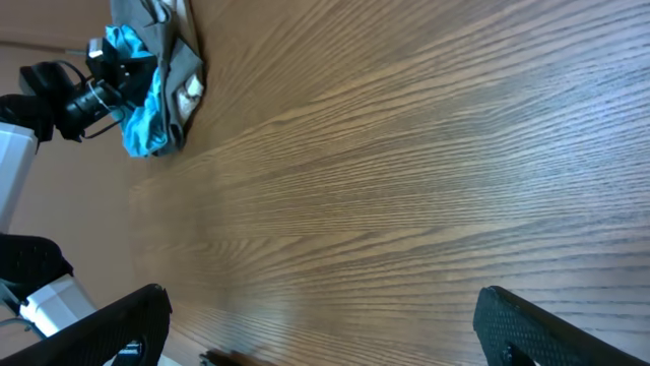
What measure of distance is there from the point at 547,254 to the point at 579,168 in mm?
65

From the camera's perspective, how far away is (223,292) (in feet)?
1.871

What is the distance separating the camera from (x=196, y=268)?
0.640 m

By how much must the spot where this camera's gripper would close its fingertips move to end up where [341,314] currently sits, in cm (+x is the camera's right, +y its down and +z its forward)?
(2.3, 11.9, 28.6)

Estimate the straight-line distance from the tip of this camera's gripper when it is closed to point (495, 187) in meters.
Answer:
0.217

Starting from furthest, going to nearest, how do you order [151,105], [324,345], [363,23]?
1. [151,105]
2. [324,345]
3. [363,23]

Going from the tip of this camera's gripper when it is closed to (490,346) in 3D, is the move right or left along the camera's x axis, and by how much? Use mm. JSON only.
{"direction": "right", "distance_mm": 46}

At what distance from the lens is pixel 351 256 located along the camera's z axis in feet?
1.201

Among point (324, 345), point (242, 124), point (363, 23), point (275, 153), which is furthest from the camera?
point (242, 124)

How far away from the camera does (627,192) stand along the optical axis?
206 millimetres

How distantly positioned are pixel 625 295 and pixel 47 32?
3.548ft

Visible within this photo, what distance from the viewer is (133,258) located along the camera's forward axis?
2.961 ft

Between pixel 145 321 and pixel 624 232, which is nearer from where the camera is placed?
pixel 145 321

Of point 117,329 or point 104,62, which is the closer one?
point 117,329

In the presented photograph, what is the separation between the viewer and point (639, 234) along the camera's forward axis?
20.3 centimetres

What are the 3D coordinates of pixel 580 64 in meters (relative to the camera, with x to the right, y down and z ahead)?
(0.174, -0.079, 0.220)

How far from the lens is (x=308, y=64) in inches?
15.84

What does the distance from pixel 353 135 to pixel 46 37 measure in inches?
33.81

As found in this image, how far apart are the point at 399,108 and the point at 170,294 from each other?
26.74 inches

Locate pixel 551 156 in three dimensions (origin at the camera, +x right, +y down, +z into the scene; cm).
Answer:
(16.4, -1.8, 23.3)

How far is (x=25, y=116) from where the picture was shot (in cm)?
48.5

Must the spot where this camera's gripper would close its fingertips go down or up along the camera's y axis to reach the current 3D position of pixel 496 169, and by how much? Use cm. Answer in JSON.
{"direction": "up", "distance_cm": 4.5}

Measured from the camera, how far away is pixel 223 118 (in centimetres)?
54.7

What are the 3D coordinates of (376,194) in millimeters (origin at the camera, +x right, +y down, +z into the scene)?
(56, 13, 341)

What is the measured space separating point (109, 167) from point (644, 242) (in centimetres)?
104.0

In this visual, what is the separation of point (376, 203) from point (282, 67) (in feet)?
0.742

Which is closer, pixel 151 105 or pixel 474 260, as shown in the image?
pixel 474 260
